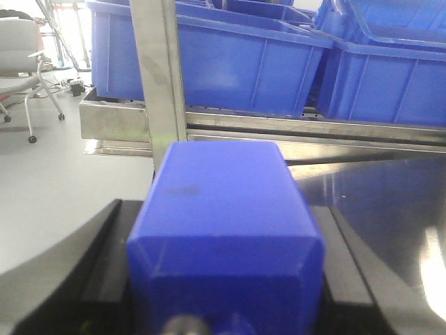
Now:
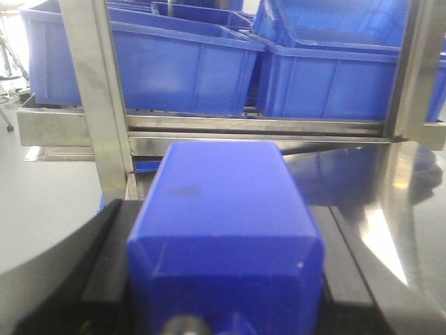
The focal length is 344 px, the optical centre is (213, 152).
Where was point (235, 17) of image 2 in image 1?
[290, 12]
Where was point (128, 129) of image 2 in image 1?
[186, 126]
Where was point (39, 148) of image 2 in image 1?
[97, 141]
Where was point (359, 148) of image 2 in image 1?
[431, 158]
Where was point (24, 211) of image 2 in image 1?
[71, 198]
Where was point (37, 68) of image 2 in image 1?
[100, 60]
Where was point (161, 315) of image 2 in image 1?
on the gripper
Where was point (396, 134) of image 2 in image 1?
out of view
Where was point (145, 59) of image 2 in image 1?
[206, 54]
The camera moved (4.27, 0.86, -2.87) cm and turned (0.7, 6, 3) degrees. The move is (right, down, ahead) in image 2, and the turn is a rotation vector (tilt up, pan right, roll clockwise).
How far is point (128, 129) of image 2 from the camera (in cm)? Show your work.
In image 1: (186, 126)
Lens distortion: small
Without the rotation = (186, 126) rotated by (-0.7, -6, -3) degrees = (148, 132)
Shift in x = 148 − 128 = 20 px
Pixels from centre = 148 − 213 = -65 px
Depth = (focal length × move right − pixels from centre × move ahead) ÷ shift = (344 × 4.27 − (-65) × (-2.87)) ÷ 20 = (1468.88 − 186.55) ÷ 20 = 1282.33 ÷ 20 = 64.1 cm
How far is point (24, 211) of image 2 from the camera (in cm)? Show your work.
In image 1: (71, 198)
Lens distortion: small
Without the rotation = (71, 198) rotated by (-0.7, -6, -3) degrees = (29, 213)
Shift in x = 29 − 24 = 5 px, too small to triangulate
Depth by eye ≈ 171.4 cm
